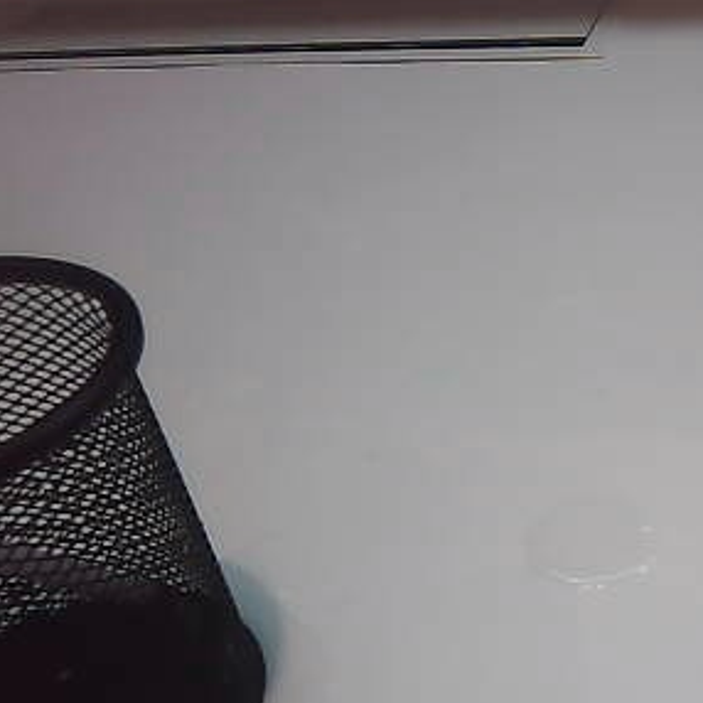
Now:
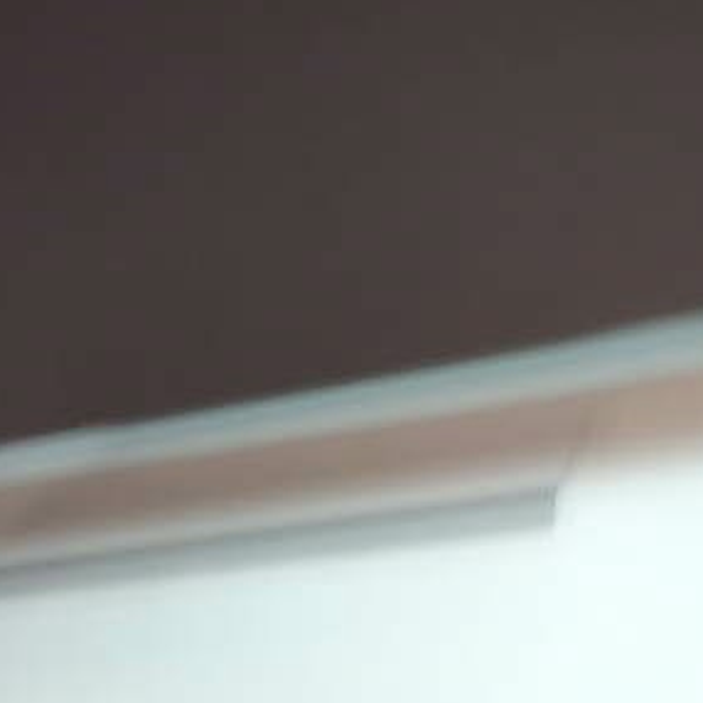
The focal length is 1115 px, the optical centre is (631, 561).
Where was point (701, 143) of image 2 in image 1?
out of view
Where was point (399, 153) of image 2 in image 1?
out of view
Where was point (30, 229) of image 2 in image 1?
out of view
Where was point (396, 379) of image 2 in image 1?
out of view
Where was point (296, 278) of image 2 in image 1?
out of view
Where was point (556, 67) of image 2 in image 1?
out of view
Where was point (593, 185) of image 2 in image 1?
out of view
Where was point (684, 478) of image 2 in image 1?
out of view
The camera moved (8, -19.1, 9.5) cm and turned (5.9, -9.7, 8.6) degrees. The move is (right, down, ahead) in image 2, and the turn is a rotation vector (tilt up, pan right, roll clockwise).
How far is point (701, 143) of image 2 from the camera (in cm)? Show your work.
Same point in image 1: out of view, so can't triangulate
Depth ≈ 52.8 cm
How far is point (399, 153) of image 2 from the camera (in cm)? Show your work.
Same point in image 1: out of view, so can't triangulate
Depth ≈ 55.7 cm
